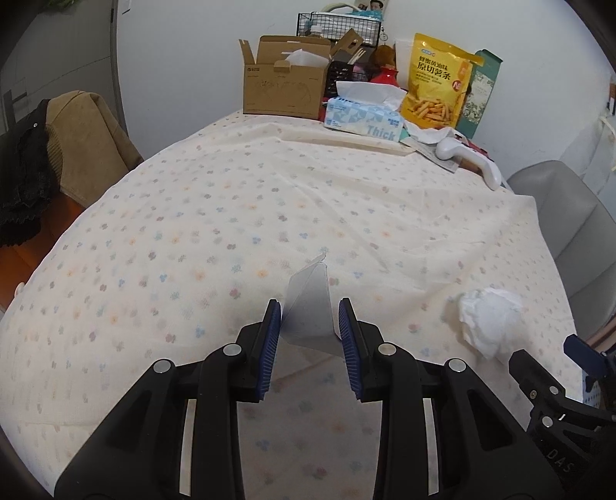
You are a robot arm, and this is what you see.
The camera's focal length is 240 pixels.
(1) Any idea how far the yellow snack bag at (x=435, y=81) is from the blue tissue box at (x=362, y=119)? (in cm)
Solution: The distance is about 36.0 cm.
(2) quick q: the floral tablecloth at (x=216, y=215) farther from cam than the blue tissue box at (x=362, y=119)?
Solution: no
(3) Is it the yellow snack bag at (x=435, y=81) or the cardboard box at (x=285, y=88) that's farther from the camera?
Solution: The yellow snack bag is the more distant one.
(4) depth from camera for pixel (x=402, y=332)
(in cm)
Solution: Pixel (x=402, y=332) sits about 15.4 cm away.
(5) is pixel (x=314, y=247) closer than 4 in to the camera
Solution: no
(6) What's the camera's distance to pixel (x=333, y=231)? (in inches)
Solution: Close to 8.4 in.
